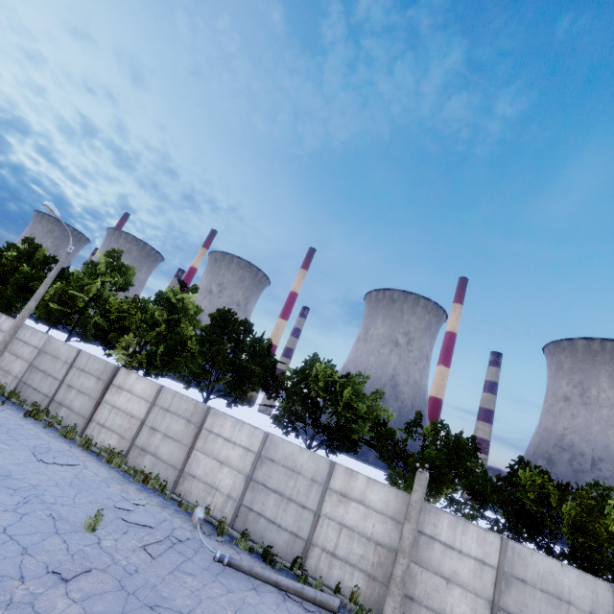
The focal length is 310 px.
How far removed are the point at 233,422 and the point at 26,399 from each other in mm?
12664

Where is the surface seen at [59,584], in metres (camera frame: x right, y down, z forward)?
(-5.22, 5.85, 6.46)

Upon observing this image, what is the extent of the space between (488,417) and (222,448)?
280 ft

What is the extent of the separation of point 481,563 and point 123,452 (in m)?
14.9

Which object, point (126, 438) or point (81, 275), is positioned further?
point (81, 275)

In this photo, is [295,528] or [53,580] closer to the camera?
[53,580]

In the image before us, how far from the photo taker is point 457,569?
388 inches

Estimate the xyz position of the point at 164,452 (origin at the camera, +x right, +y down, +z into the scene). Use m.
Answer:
(-6.41, 6.54, 13.80)

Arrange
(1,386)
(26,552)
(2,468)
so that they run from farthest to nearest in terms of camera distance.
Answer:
(1,386)
(2,468)
(26,552)

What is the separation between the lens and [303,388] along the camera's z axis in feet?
61.9

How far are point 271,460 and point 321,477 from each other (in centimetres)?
214

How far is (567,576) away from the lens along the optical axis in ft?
30.2

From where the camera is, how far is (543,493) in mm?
12070

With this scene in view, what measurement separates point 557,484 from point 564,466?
71.5m

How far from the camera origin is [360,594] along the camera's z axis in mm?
9852

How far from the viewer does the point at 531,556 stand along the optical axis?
9.57 meters

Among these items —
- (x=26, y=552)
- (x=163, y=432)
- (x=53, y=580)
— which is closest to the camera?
(x=53, y=580)

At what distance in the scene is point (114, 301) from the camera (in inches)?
819

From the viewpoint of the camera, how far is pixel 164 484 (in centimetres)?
1316

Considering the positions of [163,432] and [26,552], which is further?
[163,432]

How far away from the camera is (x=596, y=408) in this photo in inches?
2603

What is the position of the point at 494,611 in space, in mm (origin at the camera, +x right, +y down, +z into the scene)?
(5651, 9178, 9250)

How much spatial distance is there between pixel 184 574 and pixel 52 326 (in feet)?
74.8
